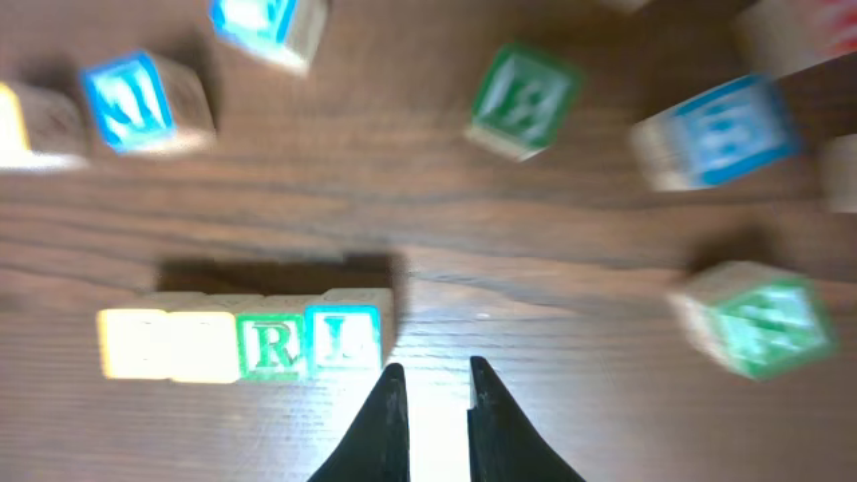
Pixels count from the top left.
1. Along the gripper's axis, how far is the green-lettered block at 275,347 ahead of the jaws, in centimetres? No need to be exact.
7 centimetres
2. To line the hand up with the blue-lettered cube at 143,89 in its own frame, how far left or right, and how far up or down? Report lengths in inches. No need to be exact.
4 inches to the left, 2 inches up
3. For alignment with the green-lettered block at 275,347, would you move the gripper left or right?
Left
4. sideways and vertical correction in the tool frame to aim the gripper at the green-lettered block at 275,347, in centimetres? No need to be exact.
6 centimetres to the left, 4 centimetres down
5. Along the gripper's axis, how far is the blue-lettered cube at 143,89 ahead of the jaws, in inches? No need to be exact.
4 inches
